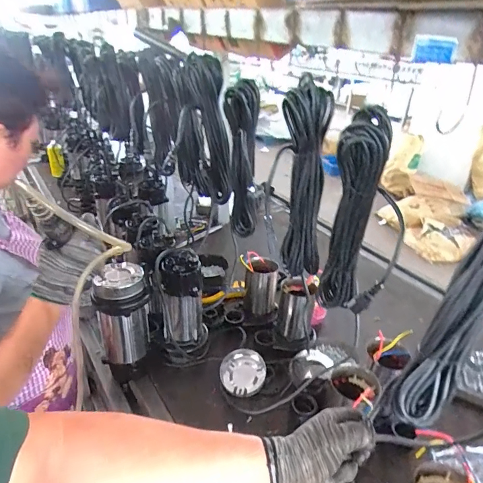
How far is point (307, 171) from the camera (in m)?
0.667
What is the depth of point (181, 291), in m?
0.865
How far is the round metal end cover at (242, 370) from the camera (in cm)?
91.5
